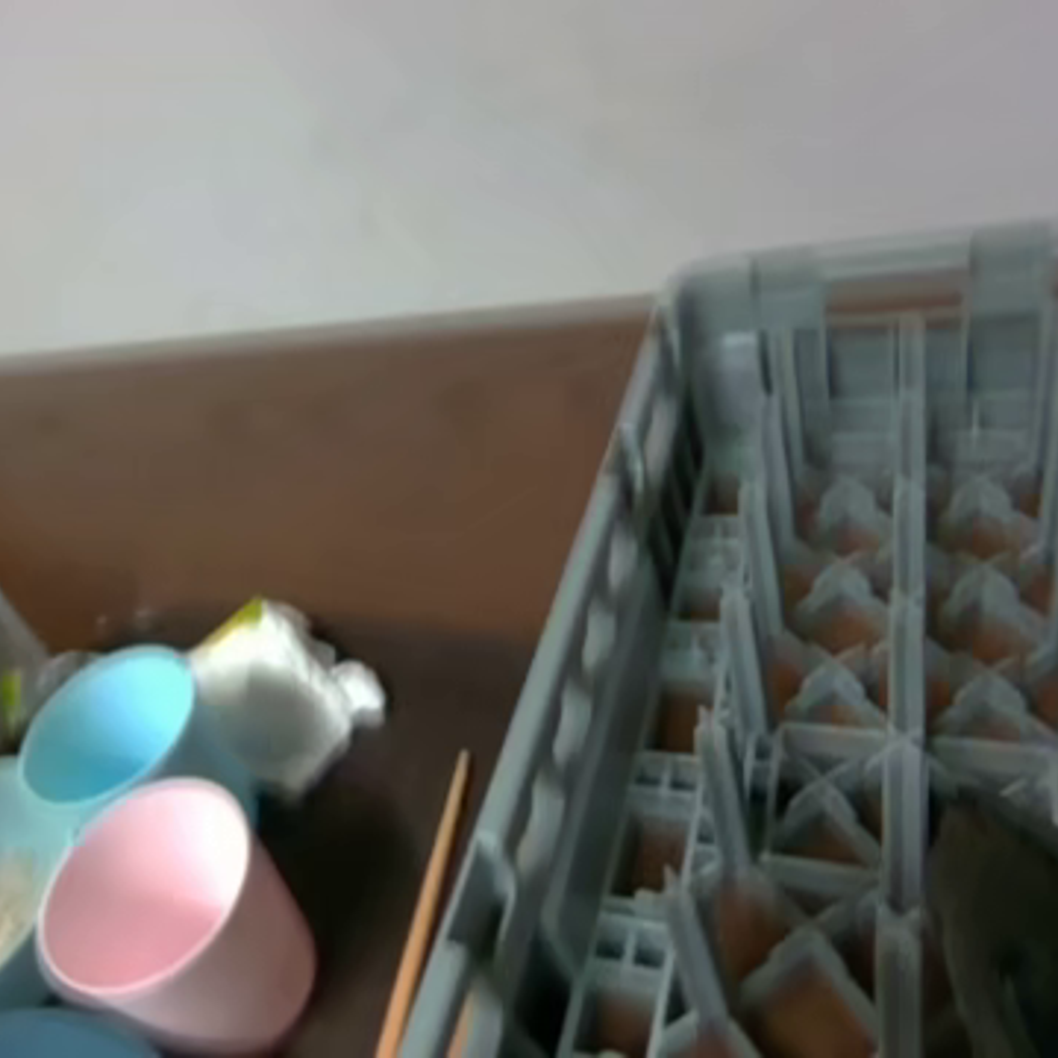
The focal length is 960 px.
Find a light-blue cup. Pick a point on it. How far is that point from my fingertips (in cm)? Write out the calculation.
Where the fingertips would meet: at (444, 874), depth ≈ 9.5 cm
Light-blue cup: at (119, 733), depth ≈ 40.4 cm
Ahead = object depth - fingertip depth = 40.4 - 9.5 = 30.9 cm
Right of the fingertips ≈ -13.9 cm
Down from the fingertips ≈ 5.4 cm
Distance = √(ahead² + right² + down²) = √(30.9² + (-13.9)² + 5.4²) = 34.3 cm
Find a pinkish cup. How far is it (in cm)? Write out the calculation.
Location: (171, 924)
Edge pixels: (69, 857), (314, 972)
Span in pixels = √((314 - 69)² + (972 - 857)²) = 271 px
True span ≈ 9.7 cm
Distance from the camera = focal length · true span / span in pixels = 960 · 9.7 / 271 = 34.4 cm
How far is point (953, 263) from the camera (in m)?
0.428
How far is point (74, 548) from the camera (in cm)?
65.0
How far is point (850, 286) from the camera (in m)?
0.451
